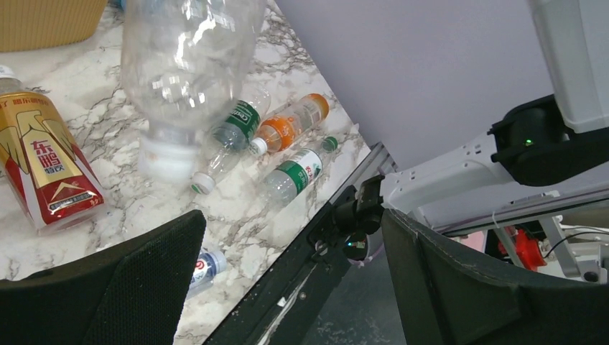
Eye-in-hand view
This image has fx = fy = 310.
How far must the end effector move forward until its tips are level with the gold-red drink carton at [43, 158]? Report lengths in inches. Round it.
Around 5 in forward.
Relative to the hand, does the gold-red drink carton at [43, 158] fall on the left or right?
Left!
